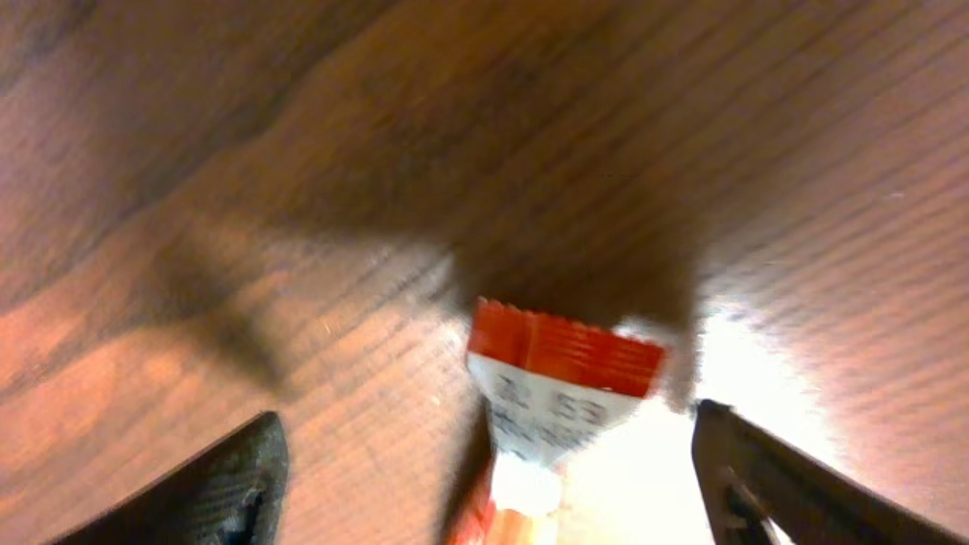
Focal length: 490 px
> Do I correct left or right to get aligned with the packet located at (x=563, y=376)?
My answer: right.
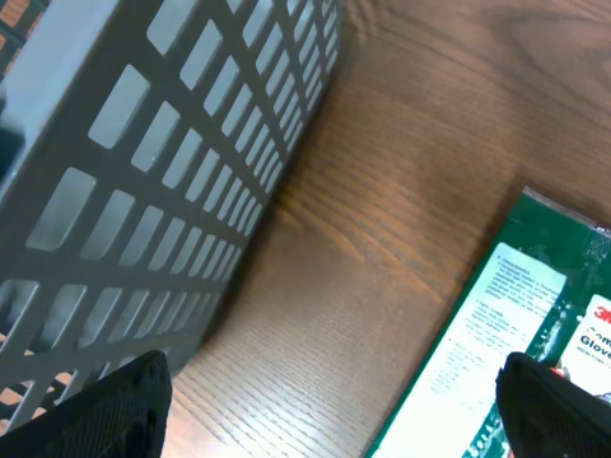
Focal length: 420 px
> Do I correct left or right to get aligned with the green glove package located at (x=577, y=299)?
My answer: right.
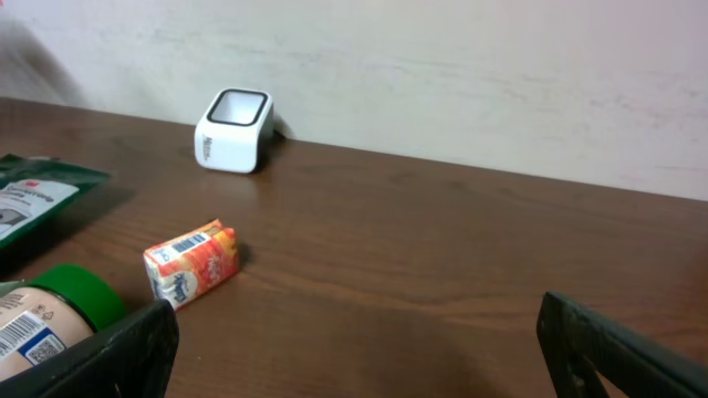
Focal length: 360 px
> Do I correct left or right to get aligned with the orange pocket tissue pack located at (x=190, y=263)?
My answer: left.
